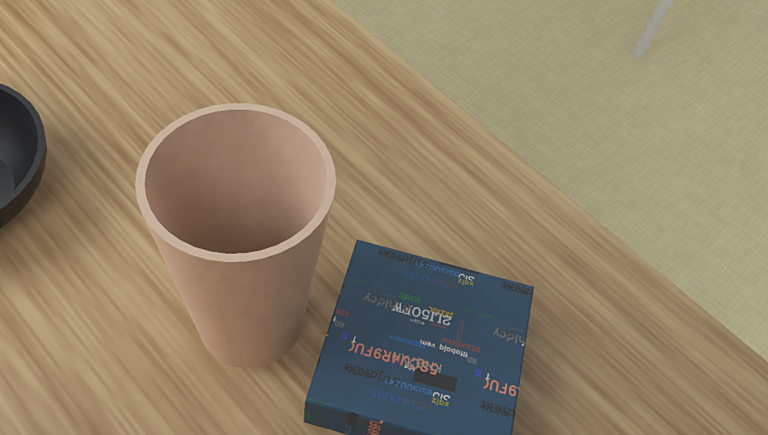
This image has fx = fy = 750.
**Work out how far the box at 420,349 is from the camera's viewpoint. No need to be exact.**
~12 inches.

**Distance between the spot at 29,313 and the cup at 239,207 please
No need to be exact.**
~4 inches.

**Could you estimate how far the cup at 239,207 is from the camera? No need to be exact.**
~12 inches.

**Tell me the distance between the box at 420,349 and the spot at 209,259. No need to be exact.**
~5 inches.

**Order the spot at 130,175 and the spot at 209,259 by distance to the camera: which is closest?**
The spot at 209,259.

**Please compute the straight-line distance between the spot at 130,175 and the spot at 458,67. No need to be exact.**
~51 inches.

